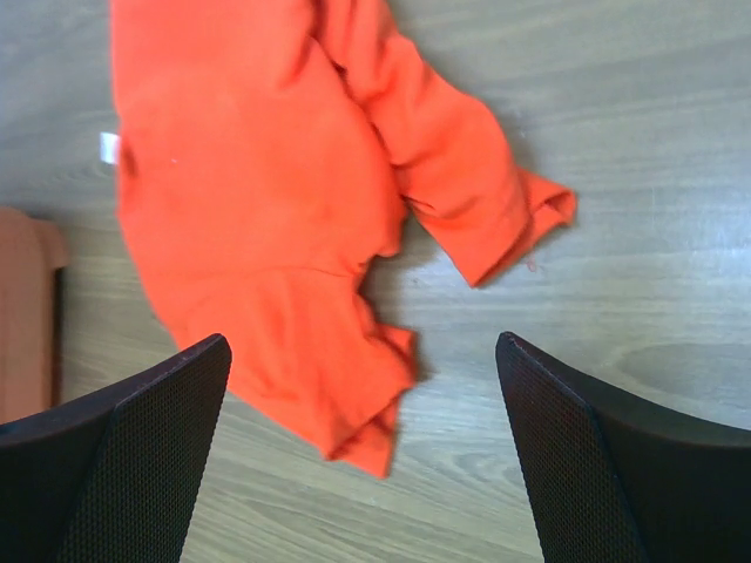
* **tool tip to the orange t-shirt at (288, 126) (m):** 0.174
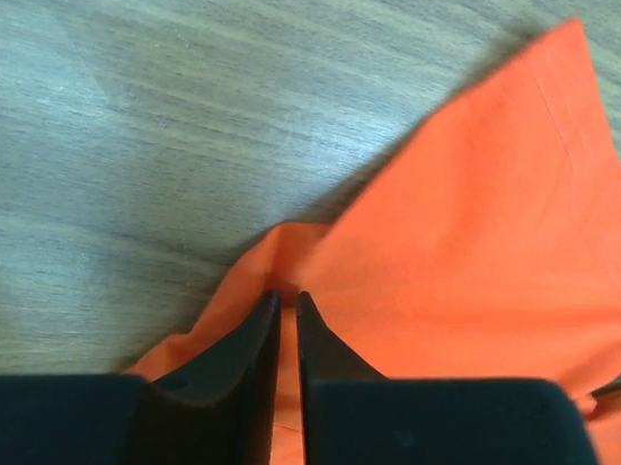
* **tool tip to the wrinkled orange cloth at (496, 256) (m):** 0.079
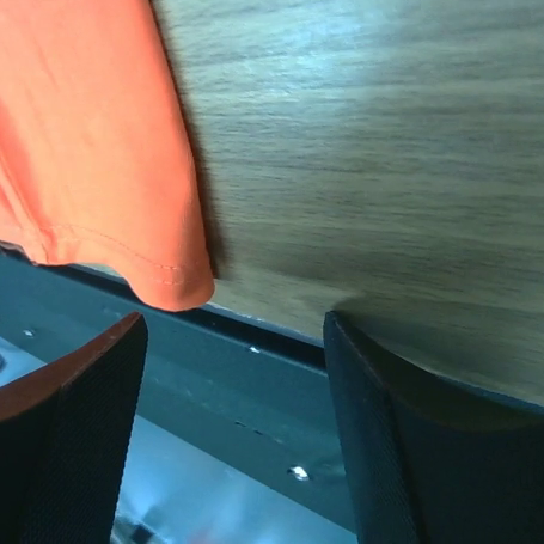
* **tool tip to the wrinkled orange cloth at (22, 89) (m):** 0.108
